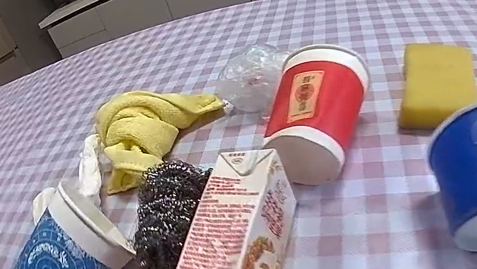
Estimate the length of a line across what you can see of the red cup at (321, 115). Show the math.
True size ≈ 5.7 cm
Edge pixels: (274, 101), (355, 126)
Size in the image = √((355 − 274)² + (126 − 101)²) = 85 px
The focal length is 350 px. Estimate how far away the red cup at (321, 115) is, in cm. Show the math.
Distance = focal length × true size / size in the image = 350 × 5.7 / 85 = 23.5 cm
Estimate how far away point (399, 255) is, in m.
0.194
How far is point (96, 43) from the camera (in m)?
1.757
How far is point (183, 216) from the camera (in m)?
0.196
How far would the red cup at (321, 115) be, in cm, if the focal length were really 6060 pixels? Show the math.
Distance = focal length × true size / size in the image = 6060 × 5.7 / 85 = 406.4 cm
